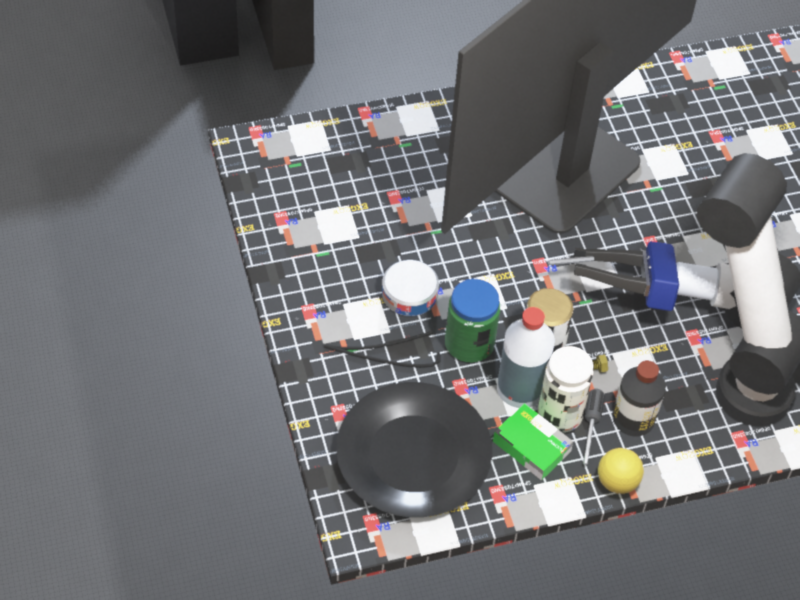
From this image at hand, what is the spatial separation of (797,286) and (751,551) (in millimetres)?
868

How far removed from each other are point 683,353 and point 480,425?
0.342 meters

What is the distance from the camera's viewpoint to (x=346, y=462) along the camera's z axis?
2330 mm

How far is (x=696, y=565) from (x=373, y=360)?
1.003m

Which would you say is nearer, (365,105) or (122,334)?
(365,105)

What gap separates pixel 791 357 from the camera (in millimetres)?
2309

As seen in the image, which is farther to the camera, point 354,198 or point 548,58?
point 354,198

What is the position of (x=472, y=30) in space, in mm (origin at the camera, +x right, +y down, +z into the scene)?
(172, -638, 3931)

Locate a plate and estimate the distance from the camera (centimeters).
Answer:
(414, 449), 236.1 centimeters

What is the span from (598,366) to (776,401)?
26.0 cm

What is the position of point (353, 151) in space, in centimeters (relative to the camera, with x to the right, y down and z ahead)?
(-7.5, -24.0, 268.4)

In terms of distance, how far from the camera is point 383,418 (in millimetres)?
2386

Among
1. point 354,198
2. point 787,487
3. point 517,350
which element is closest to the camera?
point 517,350

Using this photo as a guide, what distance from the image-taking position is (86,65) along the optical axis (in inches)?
150.24

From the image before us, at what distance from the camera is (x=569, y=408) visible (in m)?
2.332

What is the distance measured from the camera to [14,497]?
3163 millimetres

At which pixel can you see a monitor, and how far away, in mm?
(545, 97), 2427 mm

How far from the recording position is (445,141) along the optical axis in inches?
106.47

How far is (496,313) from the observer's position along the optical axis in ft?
7.823
